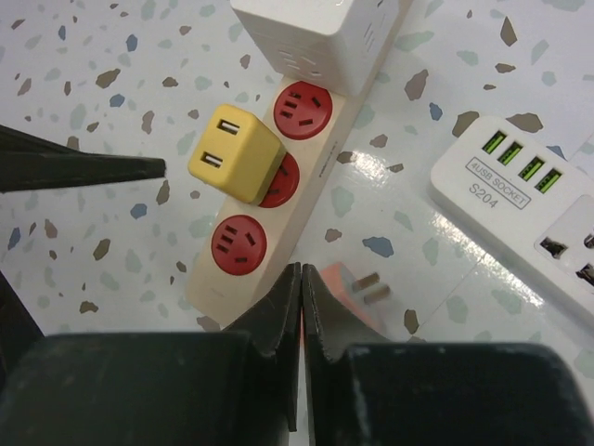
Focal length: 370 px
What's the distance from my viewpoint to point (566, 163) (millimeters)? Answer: Approximately 172 mm.
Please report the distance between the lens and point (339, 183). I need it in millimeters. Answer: Somewhere near 236 mm.
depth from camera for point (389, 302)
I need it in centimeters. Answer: It's roughly 21.8 cm from the lens.
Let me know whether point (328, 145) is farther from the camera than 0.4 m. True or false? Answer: False
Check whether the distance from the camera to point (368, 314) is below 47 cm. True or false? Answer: True
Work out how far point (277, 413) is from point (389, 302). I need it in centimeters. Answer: Approximately 16.7 cm.
